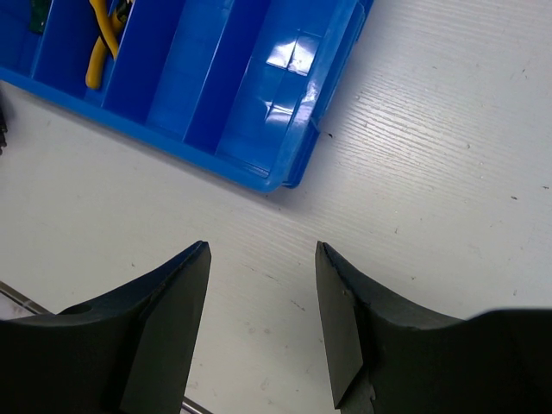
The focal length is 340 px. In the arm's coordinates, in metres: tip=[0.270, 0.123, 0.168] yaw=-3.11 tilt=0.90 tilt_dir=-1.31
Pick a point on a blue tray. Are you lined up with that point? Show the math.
Blue tray: pixel (225, 84)
Where the gripper would land if lowered vertically: (317, 228)
Gap right in the image ≈ -0.074 m
Gap up in the image ≈ 0.123 m
Image right, in the arm's axes = (cos(yaw), sin(yaw)) = (cos(-3.11), sin(-3.11)) = (-1.000, -0.032)
Image up, in the arm's axes = (-sin(yaw), cos(yaw)) = (0.032, -1.000)
Move = gap right × image right + gap up × image up = -0.074 × (-1.000, -0.032) + 0.123 × (0.032, -1.000) = (0.078, -0.121) m
New position = tip + move = (0.270, 0.123) + (0.078, -0.121) = (0.348, 0.002) m
Length of the move = √(0.078² + (-0.121)²) = 0.144 m
Lined up (within 0.02 m)? 0.144 ≥ 0.02, so no
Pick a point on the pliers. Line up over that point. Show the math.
Pliers: pixel (112, 25)
Where the gripper would land if lowered vertically: (317, 228)
Gap right in the image ≈ -0.197 m
Gap up in the image ≈ 0.194 m
Image right, in the arm's axes = (cos(yaw), sin(yaw)) = (cos(-3.11), sin(-3.11)) = (-1.000, -0.032)
Image up, in the arm's axes = (-sin(yaw), cos(yaw)) = (0.032, -1.000)
Move = gap right × image right + gap up × image up = -0.197 × (-1.000, -0.032) + 0.194 × (0.032, -1.000) = (0.203, -0.188) m
New position = tip + move = (0.270, 0.123) + (0.203, -0.188) = (0.473, -0.065) m
Length of the move = √(0.203² + (-0.188)²) = 0.277 m
Lined up already (within 0.02 m)? 0.277 ≥ 0.02, so no
